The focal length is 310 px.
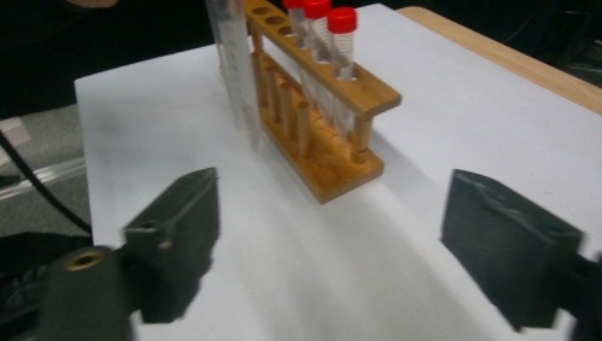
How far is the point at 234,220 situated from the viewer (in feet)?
0.830

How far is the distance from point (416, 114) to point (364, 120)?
6.06 inches

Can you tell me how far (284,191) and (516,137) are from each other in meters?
0.244

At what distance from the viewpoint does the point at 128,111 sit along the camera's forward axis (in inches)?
14.03

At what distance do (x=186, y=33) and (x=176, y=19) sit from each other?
0.172 ft

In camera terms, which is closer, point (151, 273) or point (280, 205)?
point (151, 273)

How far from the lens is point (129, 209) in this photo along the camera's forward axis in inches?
10.34

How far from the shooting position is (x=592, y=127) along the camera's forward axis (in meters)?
0.321

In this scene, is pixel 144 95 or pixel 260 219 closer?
pixel 260 219

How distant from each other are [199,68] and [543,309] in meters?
0.432

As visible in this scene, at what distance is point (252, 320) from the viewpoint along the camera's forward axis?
7.92 inches

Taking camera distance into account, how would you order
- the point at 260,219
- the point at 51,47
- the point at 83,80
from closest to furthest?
the point at 260,219 → the point at 83,80 → the point at 51,47

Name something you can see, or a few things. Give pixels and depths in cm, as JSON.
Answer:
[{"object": "wooden rack", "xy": [320, 112], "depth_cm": 30.0}]

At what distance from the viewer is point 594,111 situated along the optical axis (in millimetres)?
370

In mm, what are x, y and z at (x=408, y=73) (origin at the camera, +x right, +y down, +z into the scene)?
(140, -125, 399)

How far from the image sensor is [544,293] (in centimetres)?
6.6

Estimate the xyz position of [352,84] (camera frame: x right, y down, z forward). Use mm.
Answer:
(39, -64, 232)

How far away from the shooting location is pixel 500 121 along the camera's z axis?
1.088 ft
